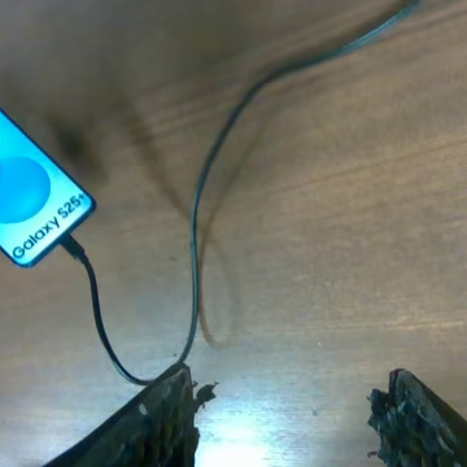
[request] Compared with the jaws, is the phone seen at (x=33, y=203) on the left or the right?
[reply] I'm going with left.
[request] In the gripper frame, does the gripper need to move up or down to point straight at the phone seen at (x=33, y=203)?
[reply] The gripper should go down.
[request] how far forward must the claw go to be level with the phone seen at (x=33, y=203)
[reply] Close to 0.239 meters.
